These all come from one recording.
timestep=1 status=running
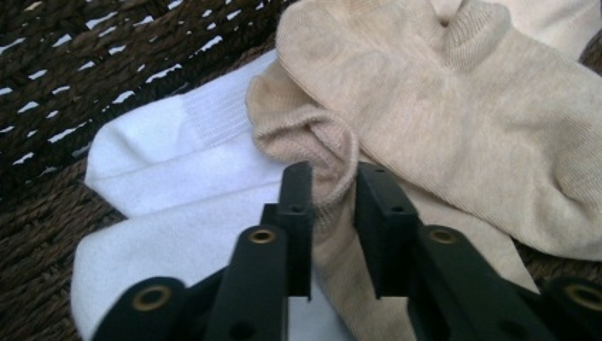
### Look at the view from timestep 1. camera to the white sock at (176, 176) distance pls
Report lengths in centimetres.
12.4 centimetres

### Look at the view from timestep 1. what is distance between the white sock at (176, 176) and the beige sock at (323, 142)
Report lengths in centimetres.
6.5 centimetres

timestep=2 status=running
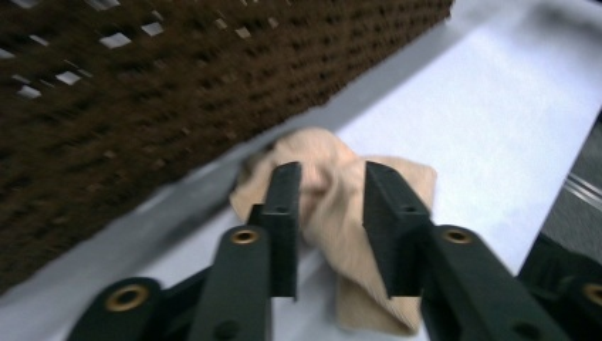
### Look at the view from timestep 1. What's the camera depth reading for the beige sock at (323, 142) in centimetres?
9.5 centimetres

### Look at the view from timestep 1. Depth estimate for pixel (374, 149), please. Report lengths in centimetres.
11.6 centimetres

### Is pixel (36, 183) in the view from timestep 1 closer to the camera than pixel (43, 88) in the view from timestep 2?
no

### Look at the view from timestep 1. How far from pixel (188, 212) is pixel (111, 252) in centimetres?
3.3 centimetres

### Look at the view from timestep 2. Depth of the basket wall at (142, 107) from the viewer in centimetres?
11.7 centimetres

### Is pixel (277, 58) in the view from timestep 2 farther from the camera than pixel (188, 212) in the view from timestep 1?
yes

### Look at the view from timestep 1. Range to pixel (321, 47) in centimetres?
11.7 centimetres

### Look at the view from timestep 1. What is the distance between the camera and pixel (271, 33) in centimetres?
16.7 centimetres

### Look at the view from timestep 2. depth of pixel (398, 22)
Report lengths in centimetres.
22.7 centimetres

